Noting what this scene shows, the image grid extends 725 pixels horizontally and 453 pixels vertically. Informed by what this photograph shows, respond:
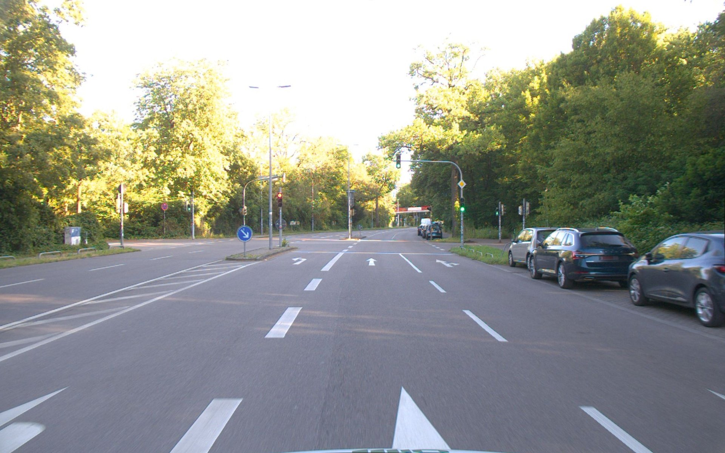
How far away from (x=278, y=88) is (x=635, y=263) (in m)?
24.7

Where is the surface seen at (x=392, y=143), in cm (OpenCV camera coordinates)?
(227, -729, 5866)

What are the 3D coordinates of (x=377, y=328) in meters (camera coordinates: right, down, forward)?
(0.13, 1.51, 9.13)

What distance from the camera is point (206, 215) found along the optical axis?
58.6 meters

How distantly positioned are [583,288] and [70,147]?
25138 mm

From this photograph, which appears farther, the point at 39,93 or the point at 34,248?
the point at 34,248

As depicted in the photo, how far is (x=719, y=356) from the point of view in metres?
7.45

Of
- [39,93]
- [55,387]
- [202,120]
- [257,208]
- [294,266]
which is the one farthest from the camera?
[257,208]

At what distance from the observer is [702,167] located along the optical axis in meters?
20.6

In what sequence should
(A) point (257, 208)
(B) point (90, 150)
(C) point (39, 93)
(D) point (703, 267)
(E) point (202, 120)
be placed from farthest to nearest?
1. (A) point (257, 208)
2. (E) point (202, 120)
3. (B) point (90, 150)
4. (C) point (39, 93)
5. (D) point (703, 267)

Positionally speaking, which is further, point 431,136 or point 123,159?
point 431,136

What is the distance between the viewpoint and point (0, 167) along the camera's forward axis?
29.5 metres

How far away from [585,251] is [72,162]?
87.5 ft

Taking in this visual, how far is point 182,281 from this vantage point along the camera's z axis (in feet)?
52.8

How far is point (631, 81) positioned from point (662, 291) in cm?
2378

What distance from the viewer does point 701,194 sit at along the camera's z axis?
2103 cm

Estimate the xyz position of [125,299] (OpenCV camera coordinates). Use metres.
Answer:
(-4.87, 1.46, 12.20)

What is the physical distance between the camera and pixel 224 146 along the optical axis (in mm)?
54646

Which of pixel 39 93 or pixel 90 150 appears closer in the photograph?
pixel 39 93

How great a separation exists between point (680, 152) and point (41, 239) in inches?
1288

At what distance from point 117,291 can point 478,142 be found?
133 ft

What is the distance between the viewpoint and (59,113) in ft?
97.7

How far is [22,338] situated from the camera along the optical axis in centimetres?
822
